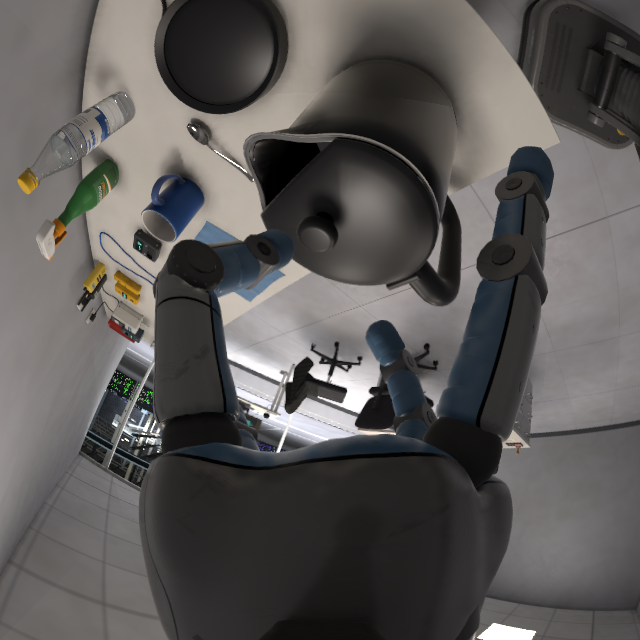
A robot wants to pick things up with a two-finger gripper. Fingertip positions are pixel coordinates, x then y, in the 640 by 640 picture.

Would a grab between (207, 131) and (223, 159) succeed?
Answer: No

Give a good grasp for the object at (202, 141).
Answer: [[199, 152], [223, 135]]

